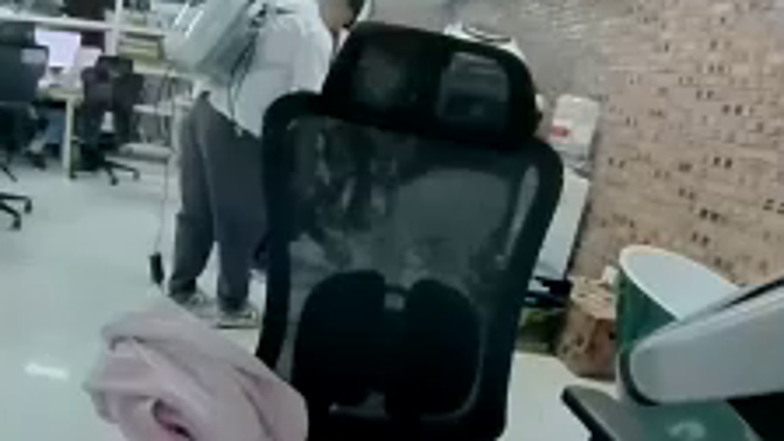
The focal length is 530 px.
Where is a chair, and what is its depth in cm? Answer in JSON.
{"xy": [414, 236], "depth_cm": 84.3}
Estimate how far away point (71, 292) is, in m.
2.240
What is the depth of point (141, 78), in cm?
430.2
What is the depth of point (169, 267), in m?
2.759
